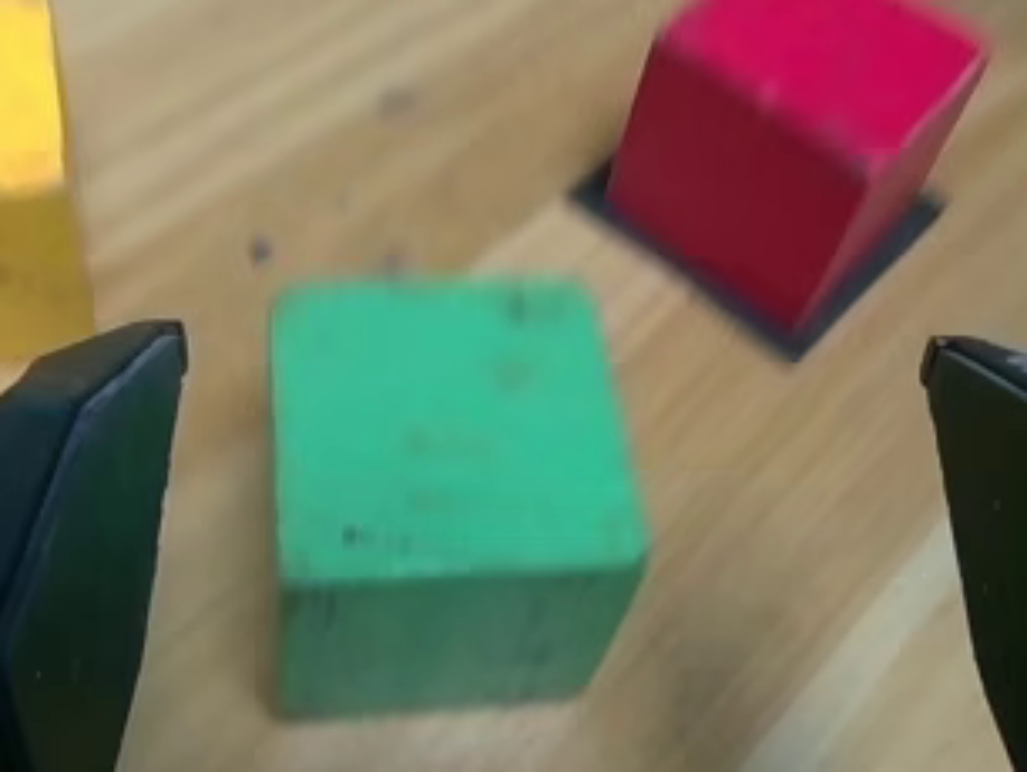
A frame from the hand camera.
**Would you mind estimating how wide the green block at (458, 501) is? [mm]**
38

**closer one? the red block at (800, 92) / the green block at (458, 501)**
green block

**The green block at (458, 501) is how far from the red block at (800, 92)? [mm]**
88

